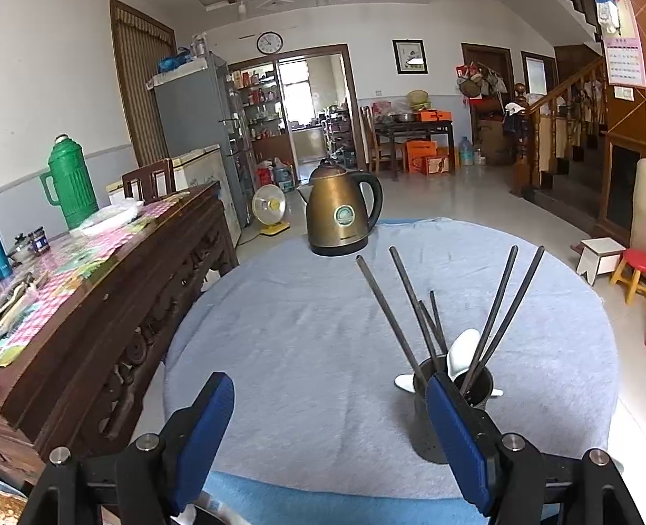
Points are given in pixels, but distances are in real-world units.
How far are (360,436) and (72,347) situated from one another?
1.282 feet

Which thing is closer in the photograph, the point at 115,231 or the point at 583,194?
the point at 115,231

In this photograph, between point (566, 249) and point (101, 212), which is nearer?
point (101, 212)

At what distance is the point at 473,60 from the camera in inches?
159.40

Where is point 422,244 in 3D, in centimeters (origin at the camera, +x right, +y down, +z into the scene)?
(25.1, -4.7, 79.3)

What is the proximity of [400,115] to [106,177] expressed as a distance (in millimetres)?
3543

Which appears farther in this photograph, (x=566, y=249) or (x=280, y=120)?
(x=280, y=120)

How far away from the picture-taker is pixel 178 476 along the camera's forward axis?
0.198 feet

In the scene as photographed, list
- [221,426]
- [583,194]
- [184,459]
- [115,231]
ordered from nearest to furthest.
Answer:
1. [184,459]
2. [221,426]
3. [115,231]
4. [583,194]

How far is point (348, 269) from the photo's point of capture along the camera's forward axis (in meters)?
0.739

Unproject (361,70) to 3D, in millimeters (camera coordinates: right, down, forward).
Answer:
(544, -2835, 4144)

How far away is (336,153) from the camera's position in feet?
15.905

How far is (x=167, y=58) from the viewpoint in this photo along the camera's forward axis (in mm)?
2334

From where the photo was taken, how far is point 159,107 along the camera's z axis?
8.471 ft

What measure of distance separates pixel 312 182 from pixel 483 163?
182.92 inches

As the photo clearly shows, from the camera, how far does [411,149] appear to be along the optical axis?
4172 mm

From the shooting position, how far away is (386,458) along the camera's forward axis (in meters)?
0.310

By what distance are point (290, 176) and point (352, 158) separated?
1111 mm

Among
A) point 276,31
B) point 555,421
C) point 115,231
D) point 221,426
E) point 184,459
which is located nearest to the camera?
point 184,459

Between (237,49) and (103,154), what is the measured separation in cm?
317.3

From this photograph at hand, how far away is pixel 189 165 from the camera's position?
5.931 feet

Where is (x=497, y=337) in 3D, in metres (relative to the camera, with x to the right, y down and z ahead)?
(0.169, 0.069, 0.275)

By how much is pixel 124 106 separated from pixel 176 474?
9.373ft
